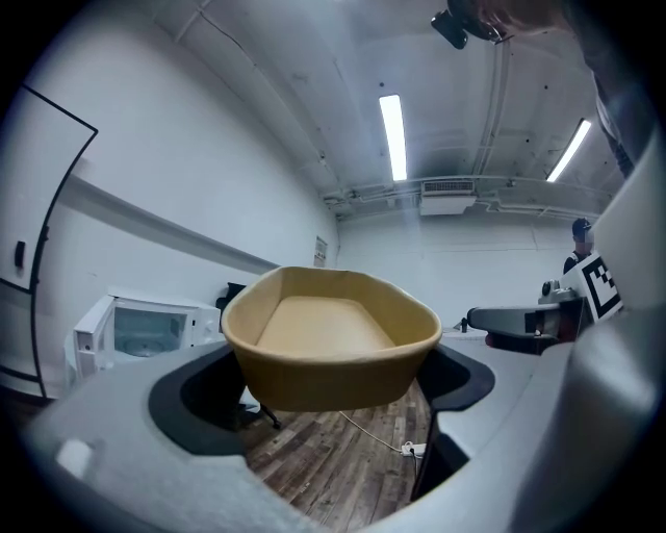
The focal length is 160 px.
Question: depth of the spot at pixel (332, 151)
Report lengths in metres.
Answer: 2.07

Question: I'd like to know which is nearer the camera: the spot at pixel (246, 262) or the spot at pixel (321, 204).
Answer: spot at pixel (246, 262)

Question: Let me know whether the spot at pixel (269, 134) is farther from the camera than 4 metres.
Answer: No.

Question: What is the true 3D distance from the spot at pixel (321, 204) to the spot at pixel (266, 260) (metres)?
Answer: 1.72

Question: Along the viewing direction, how far away is the spot at pixel (283, 134) (metres)?
Answer: 1.67

Question: 0.6 metres — is the spot at pixel (258, 155) closer than that to the camera?
Answer: No.

